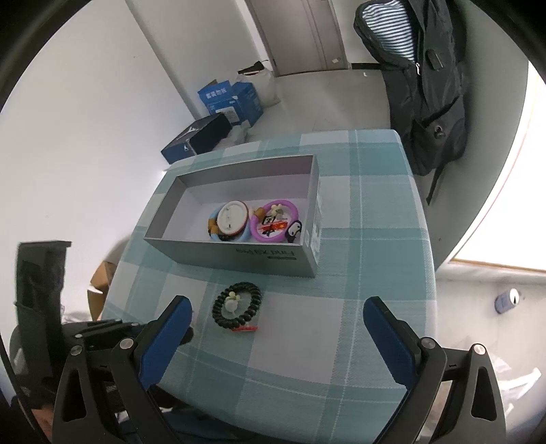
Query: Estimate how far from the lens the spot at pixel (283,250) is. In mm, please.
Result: 148 mm
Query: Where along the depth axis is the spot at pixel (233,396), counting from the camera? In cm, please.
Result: 14.8 cm
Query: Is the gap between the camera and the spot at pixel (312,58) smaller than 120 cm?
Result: no
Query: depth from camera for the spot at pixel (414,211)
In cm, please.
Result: 18.6 cm
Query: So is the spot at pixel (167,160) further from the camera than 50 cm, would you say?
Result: yes
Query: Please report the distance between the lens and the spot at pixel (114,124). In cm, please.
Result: 68.0 cm
